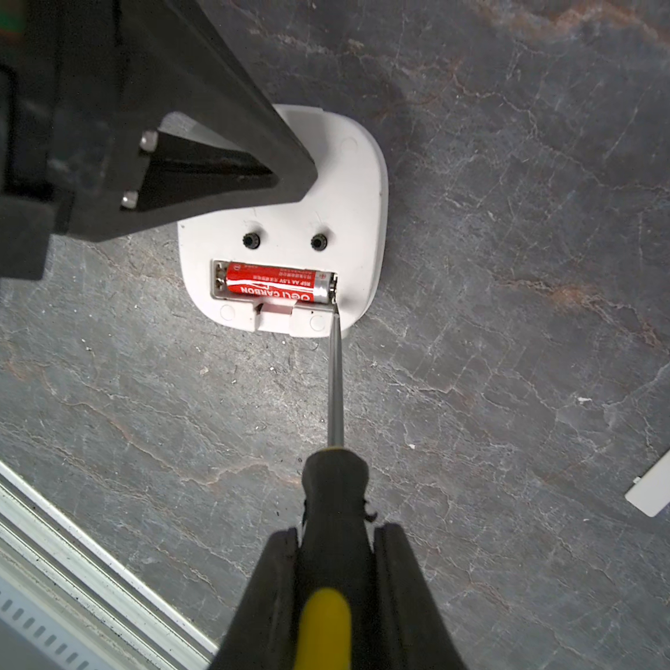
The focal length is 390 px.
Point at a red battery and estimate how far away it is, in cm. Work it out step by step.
Position in the image: (256, 280)
Edge pixels: (217, 276), (333, 288)
Span in pixels = sqrt((333 - 217)^2 + (288 - 276)^2) = 117 px
True span ≈ 5.4 cm
Distance = focal length * true span / span in pixels = 390 * 5.4 / 117 = 18.0 cm
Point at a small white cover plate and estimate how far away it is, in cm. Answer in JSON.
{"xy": [341, 210], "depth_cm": 16.5}
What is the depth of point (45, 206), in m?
0.075
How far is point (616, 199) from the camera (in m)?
0.182
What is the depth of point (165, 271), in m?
0.219
